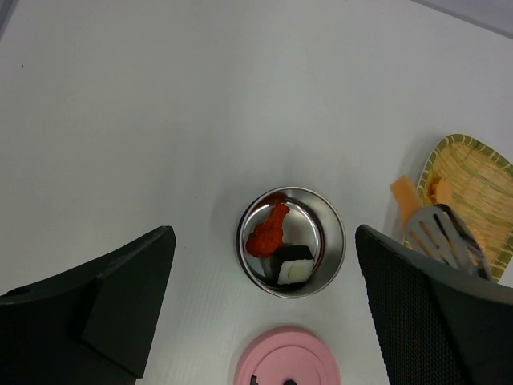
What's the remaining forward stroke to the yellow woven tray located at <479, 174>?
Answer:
Approximately 233 mm.
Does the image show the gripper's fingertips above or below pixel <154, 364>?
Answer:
In the image, the gripper's fingertips are above pixel <154, 364>.
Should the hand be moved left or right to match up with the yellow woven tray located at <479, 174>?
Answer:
Right, I think.
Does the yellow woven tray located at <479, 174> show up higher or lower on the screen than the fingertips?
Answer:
The yellow woven tray located at <479, 174> is higher in the image.
